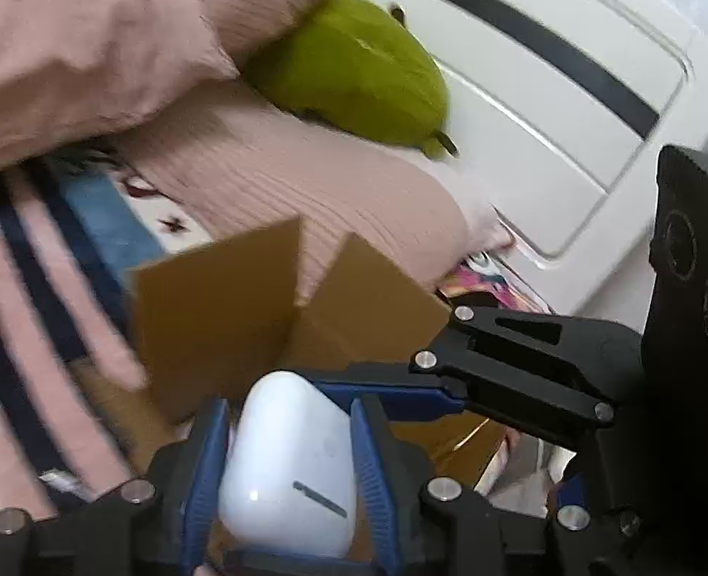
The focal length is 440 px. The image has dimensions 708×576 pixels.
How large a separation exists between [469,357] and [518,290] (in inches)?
24.12

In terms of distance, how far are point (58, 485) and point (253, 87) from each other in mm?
633

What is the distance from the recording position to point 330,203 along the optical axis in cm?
47.8

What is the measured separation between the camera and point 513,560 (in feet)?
0.221

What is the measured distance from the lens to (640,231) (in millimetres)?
603

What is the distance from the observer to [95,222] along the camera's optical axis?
0.420 metres

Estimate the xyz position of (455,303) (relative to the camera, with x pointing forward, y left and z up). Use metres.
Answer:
(0.505, -0.119, -0.018)

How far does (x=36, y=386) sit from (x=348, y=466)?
29.2cm

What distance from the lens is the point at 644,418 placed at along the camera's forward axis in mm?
99

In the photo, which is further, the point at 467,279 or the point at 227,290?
the point at 467,279

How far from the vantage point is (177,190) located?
1.610 feet

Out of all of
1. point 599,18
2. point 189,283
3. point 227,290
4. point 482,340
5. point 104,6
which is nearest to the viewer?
point 482,340

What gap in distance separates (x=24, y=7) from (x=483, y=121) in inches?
27.10

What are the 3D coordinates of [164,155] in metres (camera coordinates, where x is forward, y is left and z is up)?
(0.495, 0.231, 0.167)

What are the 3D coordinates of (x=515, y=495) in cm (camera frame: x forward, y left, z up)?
(53.4, -23.3, -28.0)

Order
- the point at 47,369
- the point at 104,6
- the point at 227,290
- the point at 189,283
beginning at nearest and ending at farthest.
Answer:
the point at 189,283 < the point at 227,290 < the point at 47,369 < the point at 104,6

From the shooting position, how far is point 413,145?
0.666 meters

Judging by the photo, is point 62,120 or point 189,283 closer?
point 189,283

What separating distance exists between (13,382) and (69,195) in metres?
0.258

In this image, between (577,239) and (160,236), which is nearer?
(160,236)

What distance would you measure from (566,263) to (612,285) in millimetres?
148

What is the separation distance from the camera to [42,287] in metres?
0.331

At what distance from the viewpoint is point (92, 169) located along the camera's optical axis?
473 mm
